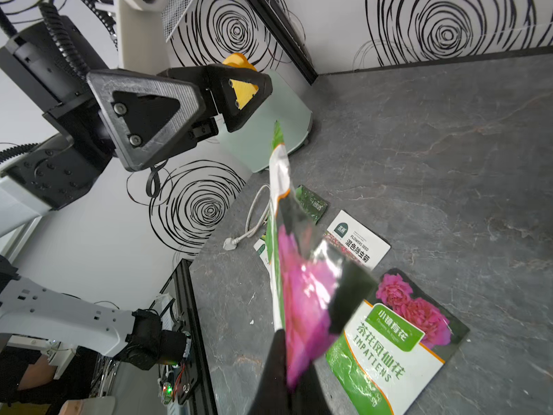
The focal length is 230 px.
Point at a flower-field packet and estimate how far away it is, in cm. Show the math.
Pixel: (397, 342)
Endpoints: (349, 397), (431, 298)
Span in pixels = √((431 - 349)² + (397 - 298)²) = 129 px
Actual span ≈ 14.7 cm
Distance from the camera = focal length × actual span / span in pixels = 230 × 14.7 / 129 = 26.2 cm
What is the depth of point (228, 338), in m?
0.474
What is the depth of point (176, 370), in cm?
52.0
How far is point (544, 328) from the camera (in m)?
0.204
